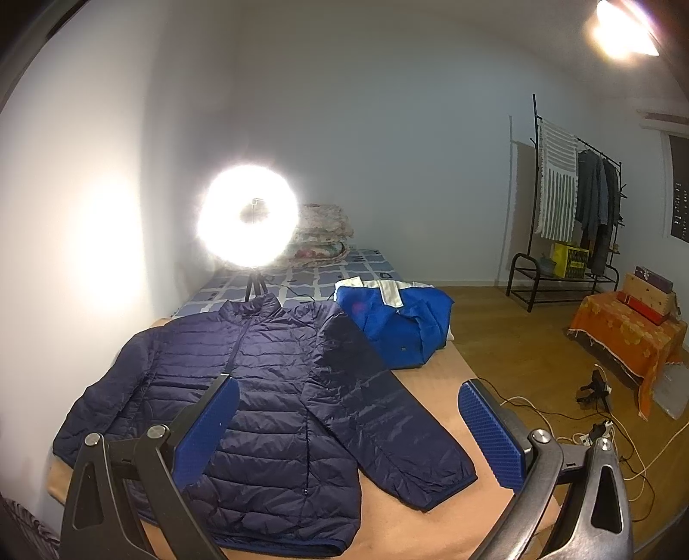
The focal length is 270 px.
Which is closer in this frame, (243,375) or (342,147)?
(243,375)

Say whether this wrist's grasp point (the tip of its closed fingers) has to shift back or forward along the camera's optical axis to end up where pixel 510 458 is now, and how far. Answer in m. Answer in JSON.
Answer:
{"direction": "back", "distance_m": 0.067}

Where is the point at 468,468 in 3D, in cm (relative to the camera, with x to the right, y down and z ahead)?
(19.2, 27.7, 32.1)

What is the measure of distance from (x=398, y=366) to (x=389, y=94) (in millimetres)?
1887

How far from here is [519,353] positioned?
115.2 cm

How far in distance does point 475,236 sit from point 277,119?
181.4 centimetres

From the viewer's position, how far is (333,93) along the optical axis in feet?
4.897

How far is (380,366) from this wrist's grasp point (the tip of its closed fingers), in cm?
43.8

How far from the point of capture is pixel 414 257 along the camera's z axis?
2.049 m

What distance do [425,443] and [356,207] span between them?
1.710 meters

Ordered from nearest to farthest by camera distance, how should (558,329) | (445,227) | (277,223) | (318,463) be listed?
(318,463)
(277,223)
(558,329)
(445,227)

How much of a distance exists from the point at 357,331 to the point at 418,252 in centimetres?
158.9

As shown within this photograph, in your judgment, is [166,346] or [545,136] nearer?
[166,346]

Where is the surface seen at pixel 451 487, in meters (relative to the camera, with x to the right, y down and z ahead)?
(0.157, 0.291, 0.296)

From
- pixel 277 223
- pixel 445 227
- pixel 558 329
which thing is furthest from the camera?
pixel 445 227

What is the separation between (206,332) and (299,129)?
1541 millimetres

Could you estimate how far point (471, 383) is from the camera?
10.0 centimetres

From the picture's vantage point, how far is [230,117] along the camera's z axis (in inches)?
53.31

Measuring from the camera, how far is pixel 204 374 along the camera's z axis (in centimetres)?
53.3

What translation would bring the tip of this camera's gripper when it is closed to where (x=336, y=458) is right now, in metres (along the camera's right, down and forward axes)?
(-0.017, 0.220, 0.228)

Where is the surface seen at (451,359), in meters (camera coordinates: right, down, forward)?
(0.264, 0.165, 0.621)

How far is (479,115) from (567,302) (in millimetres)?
1744

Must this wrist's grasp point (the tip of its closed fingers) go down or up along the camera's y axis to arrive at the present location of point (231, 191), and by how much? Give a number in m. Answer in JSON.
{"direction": "up", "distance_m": 0.345}

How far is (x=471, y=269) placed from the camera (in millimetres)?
2149

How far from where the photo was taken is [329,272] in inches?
51.66

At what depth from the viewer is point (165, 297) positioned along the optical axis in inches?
30.17

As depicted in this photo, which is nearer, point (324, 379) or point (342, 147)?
point (324, 379)
